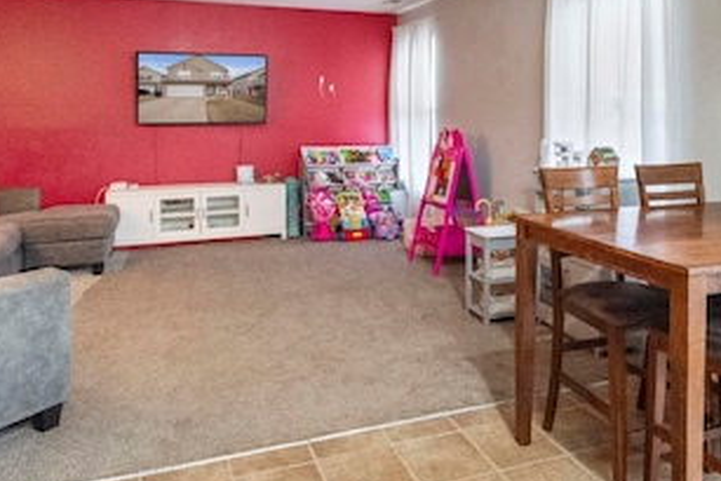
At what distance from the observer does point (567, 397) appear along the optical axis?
8.96 ft

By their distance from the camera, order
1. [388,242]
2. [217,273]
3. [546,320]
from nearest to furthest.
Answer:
[546,320] → [217,273] → [388,242]

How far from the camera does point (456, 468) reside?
7.40 ft

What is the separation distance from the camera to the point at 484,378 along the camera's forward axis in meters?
2.92

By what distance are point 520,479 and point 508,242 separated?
5.59 ft

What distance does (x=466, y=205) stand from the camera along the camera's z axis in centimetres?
512

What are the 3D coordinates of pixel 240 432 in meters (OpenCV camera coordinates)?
(-0.45, 0.72, 2.53)

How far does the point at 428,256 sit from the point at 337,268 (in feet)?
2.80

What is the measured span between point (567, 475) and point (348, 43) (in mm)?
5228

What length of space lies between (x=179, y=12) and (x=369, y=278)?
3.35m

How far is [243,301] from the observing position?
4.18 metres

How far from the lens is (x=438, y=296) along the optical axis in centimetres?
415

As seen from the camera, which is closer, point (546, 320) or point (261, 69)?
point (546, 320)

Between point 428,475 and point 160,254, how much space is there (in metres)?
3.91

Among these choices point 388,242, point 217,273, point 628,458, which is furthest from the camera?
point 388,242

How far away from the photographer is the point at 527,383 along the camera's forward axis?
7.67 ft

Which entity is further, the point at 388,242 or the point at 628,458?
the point at 388,242

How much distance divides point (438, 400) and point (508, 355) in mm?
599

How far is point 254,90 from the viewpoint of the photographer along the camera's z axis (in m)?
6.18

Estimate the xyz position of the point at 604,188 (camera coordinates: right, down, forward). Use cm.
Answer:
(109, -24, 261)

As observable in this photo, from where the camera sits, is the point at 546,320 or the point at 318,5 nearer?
the point at 546,320

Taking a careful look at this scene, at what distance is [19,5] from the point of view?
17.8 ft

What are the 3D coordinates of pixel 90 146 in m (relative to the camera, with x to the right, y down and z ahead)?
(-2.54, -0.93, 5.87)
